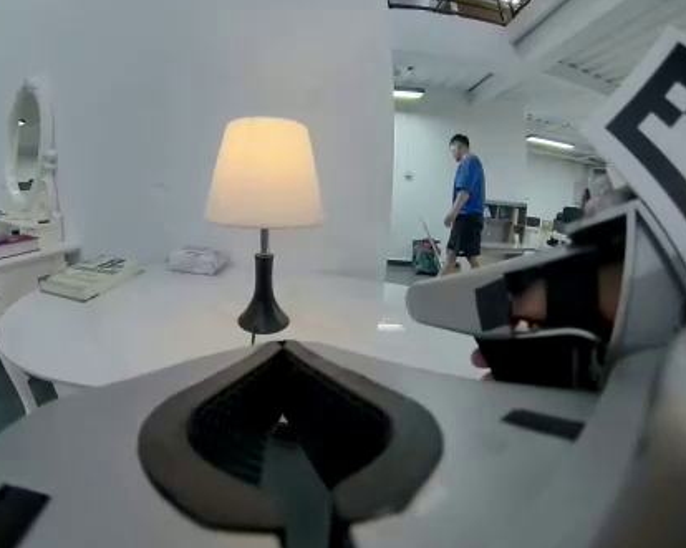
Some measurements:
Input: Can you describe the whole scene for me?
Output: A lit table lamp with a dark base stands on a white table against a pale wall, with a book and a small soft-looking packet to its left. Part of a gripper fills the foreground, and a white vanity with an oval mirror is at the far left. In the background on the right, a person in a blue shirt and dark shorts is in a room with ceiling lights.
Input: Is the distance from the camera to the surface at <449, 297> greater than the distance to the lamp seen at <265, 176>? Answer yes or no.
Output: no
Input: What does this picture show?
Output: It shows a gripper's view of a glowing table lamp on a white table, with a person in a blue shirt in the background.
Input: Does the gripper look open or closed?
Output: It looks closed.
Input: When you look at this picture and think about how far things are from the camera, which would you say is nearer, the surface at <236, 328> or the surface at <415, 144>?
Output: the surface at <236, 328>
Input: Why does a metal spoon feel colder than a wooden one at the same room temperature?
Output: Metal conducts heat away from your hand faster than wood does.
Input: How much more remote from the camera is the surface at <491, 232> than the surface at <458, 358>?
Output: 10 ft
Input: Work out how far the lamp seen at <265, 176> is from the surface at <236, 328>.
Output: 1 ft
